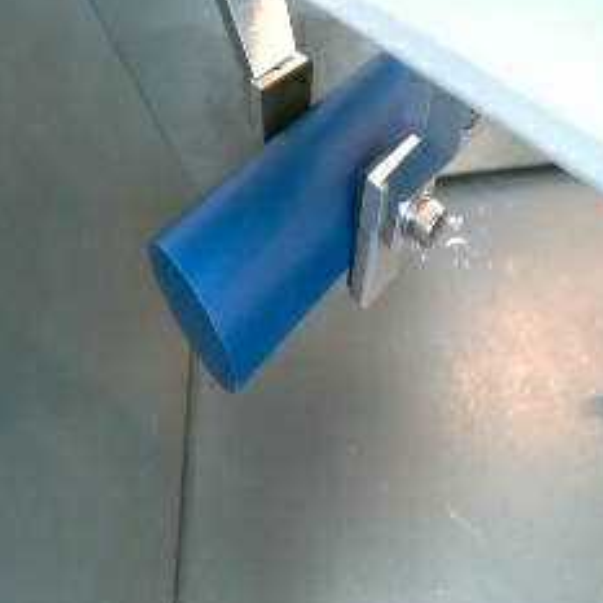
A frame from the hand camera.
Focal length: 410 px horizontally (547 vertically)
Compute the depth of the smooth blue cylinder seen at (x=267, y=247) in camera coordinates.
About 12.1 cm from the camera.

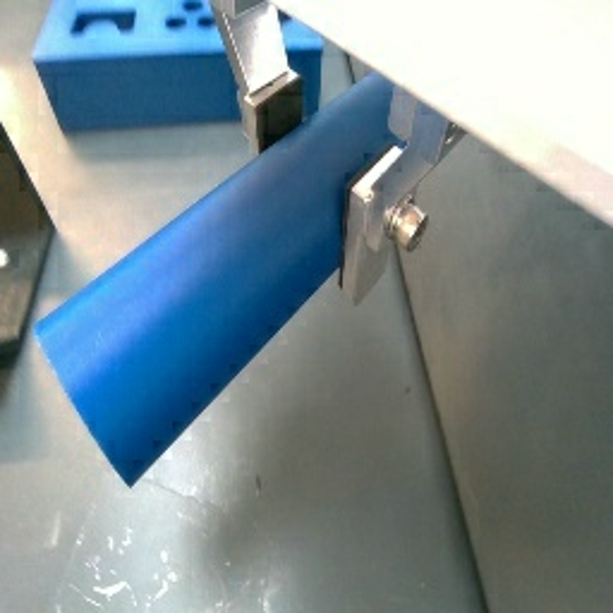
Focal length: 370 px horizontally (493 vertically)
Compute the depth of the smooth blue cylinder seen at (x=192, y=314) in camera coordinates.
About 9.7 cm from the camera.

